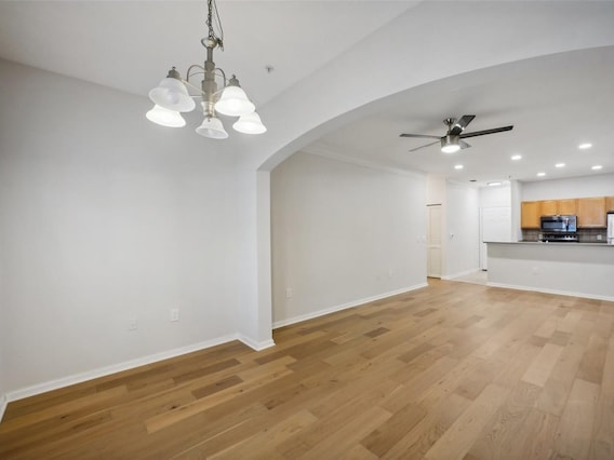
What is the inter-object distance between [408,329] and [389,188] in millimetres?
2934

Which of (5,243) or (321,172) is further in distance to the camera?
(321,172)

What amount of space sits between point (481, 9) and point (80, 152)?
3314 millimetres

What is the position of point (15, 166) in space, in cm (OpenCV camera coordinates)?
(-242, -53, 239)

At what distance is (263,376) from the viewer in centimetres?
260

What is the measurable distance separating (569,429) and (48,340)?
411cm

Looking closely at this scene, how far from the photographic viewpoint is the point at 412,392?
2237mm

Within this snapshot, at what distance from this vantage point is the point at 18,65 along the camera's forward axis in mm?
2415

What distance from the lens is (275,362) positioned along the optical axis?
2858mm

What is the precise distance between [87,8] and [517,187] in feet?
30.3

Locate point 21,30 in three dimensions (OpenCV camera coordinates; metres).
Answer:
(-2.02, -1.41, 2.03)

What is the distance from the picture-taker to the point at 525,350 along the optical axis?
9.54 ft

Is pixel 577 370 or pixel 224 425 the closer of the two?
pixel 224 425

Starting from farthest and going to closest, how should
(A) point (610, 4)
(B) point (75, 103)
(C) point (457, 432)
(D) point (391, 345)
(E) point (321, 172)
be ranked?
(E) point (321, 172), (D) point (391, 345), (B) point (75, 103), (C) point (457, 432), (A) point (610, 4)

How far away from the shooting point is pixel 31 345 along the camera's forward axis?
7.95 feet

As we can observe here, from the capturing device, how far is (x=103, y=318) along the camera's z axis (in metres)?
2.69

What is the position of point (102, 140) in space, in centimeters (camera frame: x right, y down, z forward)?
(-196, -86, 271)

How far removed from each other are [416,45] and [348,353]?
2876mm

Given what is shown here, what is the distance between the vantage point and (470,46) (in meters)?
1.50

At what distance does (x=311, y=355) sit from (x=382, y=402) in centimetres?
100

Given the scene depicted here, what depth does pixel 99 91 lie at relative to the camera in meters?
2.71

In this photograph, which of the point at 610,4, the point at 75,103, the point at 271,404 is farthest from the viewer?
the point at 75,103

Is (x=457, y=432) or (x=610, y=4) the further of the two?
(x=457, y=432)
